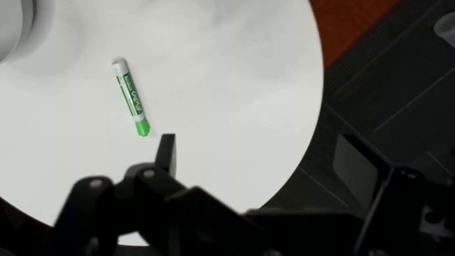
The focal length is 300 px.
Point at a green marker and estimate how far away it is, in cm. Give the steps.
Position in the image: (120, 67)
Opposite edges: (117, 58), (145, 136)
Size in pixels = sqrt((145 - 117)**2 + (136 - 58)**2) = 83 px
Real size ~ 12.5 cm
Distance = focal length * real size / size in pixels = 300 * 12.5 / 83 = 45.2 cm
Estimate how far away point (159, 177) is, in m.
0.113
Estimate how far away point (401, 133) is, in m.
1.283
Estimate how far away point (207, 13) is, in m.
0.389
